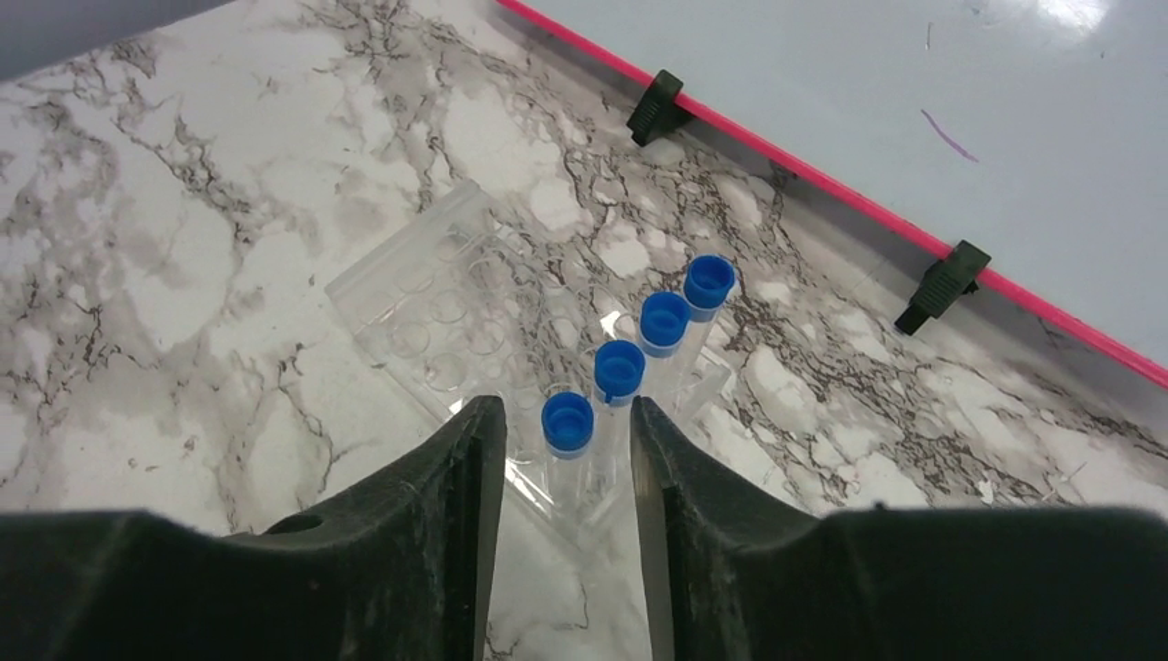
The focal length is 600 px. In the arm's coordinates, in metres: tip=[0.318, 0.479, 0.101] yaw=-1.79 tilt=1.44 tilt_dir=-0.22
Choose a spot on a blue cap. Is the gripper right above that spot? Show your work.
Blue cap: pixel (565, 416)
Going straight down, the gripper lands at: (566, 409)
Offset right in the picture ≈ 0.000 m
Offset up in the picture ≈ -0.004 m
Picture right, in the arm's axes = (cos(yaw), sin(yaw)) = (cos(-1.79), sin(-1.79)) = (-0.217, -0.976)
Picture up, in the arm's axes = (-sin(yaw), cos(yaw)) = (0.976, -0.217)
Move = offset right × picture right + offset up × picture up = 0.000 × (-0.217, -0.976) + (-0.004) × (0.976, -0.217) = (-0.004, 0.001) m
Target = tip + move = (0.318, 0.479) + (-0.004, 0.001) = (0.314, 0.480) m
Length of the move = √((-0.004)² + 0.001²) = 0.004 m
Lined up (within 0.02 m)? 0.004 < 0.02, so yes
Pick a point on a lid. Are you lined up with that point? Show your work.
Lid: pixel (707, 288)
Going straight down, the gripper lands at: (566, 409)
Offset right in the picture ≈ 0.038 m
Offset up in the picture ≈ 0.035 m
Picture right, in the arm's axes = (cos(yaw), sin(yaw)) = (cos(-1.79), sin(-1.79)) = (-0.217, -0.976)
Picture up, in the arm's axes = (-sin(yaw), cos(yaw)) = (0.976, -0.217)
Move = offset right × picture right + offset up × picture up = 0.038 × (-0.217, -0.976) + 0.035 × (0.976, -0.217) = (0.026, -0.045) m
Target = tip + move = (0.318, 0.479) + (0.026, -0.045) = (0.344, 0.434) m
Length of the move = √(0.026² + (-0.045)²) = 0.052 m
Lined up (within 0.02 m)? 0.052 ≥ 0.02, so no
